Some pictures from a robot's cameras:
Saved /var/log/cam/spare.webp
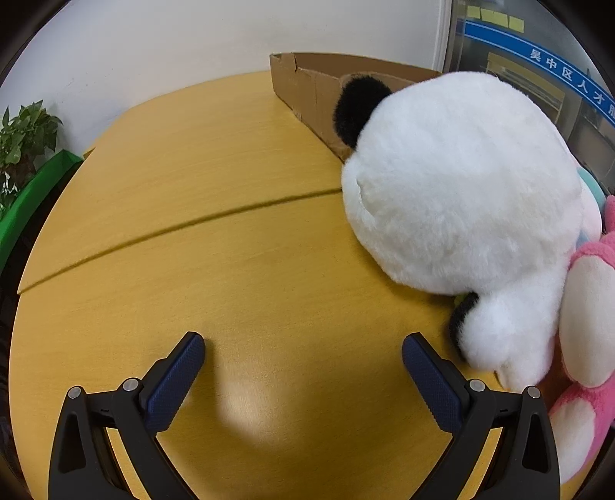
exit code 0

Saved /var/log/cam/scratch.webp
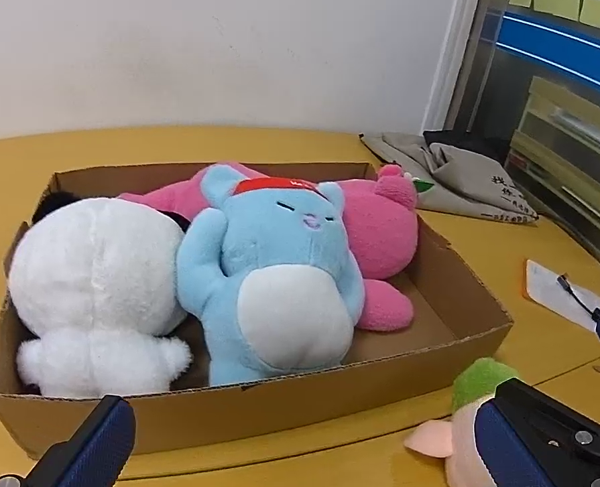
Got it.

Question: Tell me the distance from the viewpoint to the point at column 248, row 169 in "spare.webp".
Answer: ~21.4 cm

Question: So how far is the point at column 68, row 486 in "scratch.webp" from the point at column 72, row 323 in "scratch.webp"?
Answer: ~22.5 cm

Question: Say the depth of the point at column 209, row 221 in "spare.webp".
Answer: ~17.1 cm

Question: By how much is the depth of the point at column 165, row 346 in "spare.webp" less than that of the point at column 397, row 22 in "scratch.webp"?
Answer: 79.0 cm

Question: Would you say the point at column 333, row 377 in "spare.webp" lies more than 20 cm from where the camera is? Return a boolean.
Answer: false

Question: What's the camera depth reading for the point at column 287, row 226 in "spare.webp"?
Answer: ~16.6 cm

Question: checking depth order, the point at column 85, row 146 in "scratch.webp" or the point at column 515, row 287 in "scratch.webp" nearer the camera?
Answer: the point at column 515, row 287 in "scratch.webp"

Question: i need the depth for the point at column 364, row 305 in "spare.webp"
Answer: ~13.0 cm

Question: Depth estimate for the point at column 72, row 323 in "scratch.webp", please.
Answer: ~26.0 cm

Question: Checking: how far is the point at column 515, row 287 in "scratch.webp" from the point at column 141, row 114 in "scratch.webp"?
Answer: ~82.1 cm

